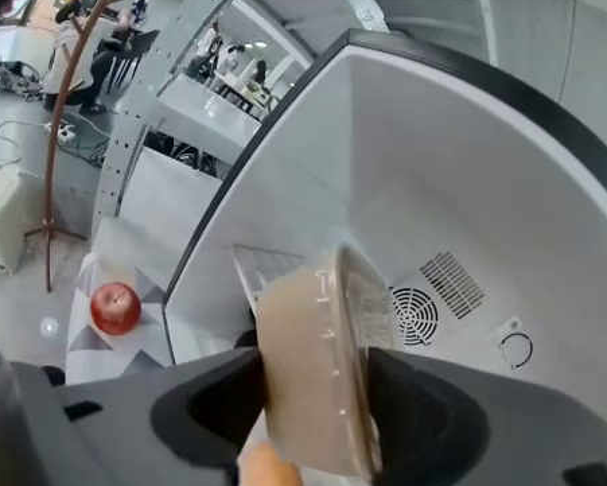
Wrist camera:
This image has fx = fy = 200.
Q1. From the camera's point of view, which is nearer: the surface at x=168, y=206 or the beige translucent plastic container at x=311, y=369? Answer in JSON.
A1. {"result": "beige translucent plastic container at x=311, y=369"}

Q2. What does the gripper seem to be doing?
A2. Moving a plastic container

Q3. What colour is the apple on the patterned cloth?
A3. The apple is red.

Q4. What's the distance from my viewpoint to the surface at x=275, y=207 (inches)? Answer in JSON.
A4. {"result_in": 9.4}

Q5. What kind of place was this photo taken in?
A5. It looks like an indoor workspace or lab, with people sitting in the background.

